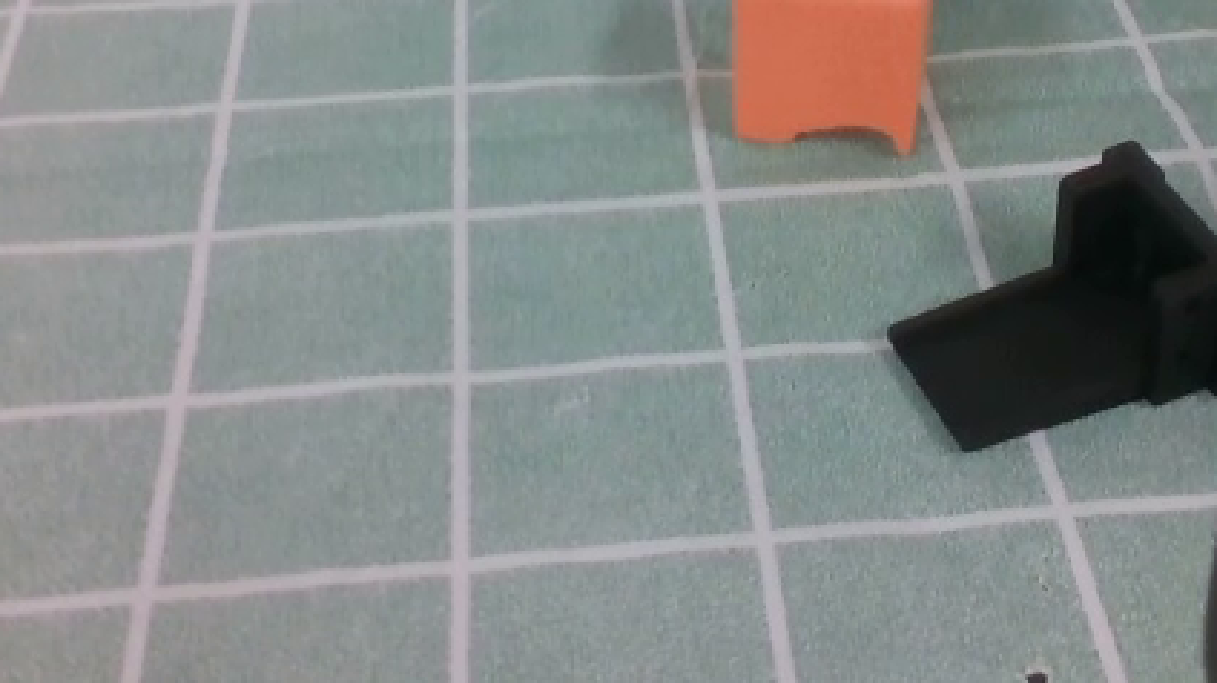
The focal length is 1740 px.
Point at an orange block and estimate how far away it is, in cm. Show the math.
Location: (839, 18)
Opposite edges: (734, 17), (929, 32)
Span in the image = √((929 - 734)² + (32 - 17)²) = 196 px
True span ≈ 3.7 cm
Depth = focal length · true span / span in the image = 1740 · 3.7 / 196 = 32.8 cm
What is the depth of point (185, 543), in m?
0.281
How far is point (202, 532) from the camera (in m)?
0.283
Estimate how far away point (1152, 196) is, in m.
0.297
